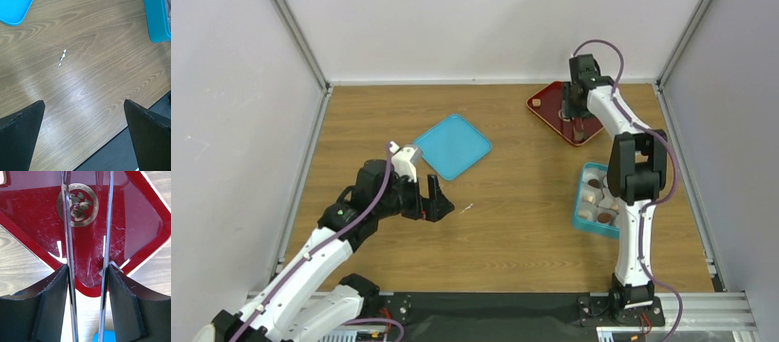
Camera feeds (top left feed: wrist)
1. How far ahead, along the approach direction, is the small white scrap @ (60, 60) from the gripper fingers? Give it in m. Use a full sentence.
For the fingertips to be even with the small white scrap @ (60, 60), the arm must advance 0.149 metres.
2. Is the small white scrap @ (60, 60) leftward or rightward of the gripper? Use a full sentence.
The lateral correction needed for the small white scrap @ (60, 60) is to the left.
